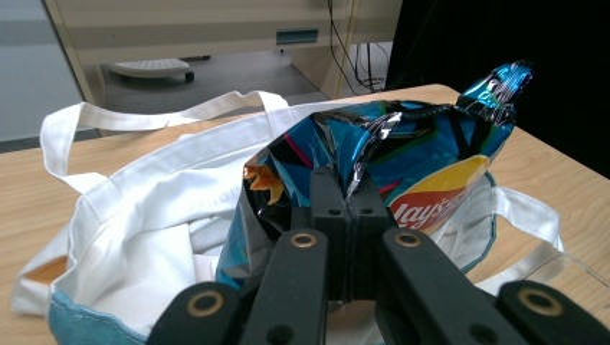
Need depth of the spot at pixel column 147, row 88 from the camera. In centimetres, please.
The spot at pixel column 147, row 88 sits about 164.7 centimetres away.
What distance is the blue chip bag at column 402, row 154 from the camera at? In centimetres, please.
Around 11.7 centimetres.
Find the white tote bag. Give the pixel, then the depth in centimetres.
column 144, row 216, 25.1 centimetres
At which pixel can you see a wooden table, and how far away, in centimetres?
column 28, row 187, 31.9 centimetres
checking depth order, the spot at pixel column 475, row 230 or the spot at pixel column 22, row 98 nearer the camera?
Looks like the spot at pixel column 475, row 230.
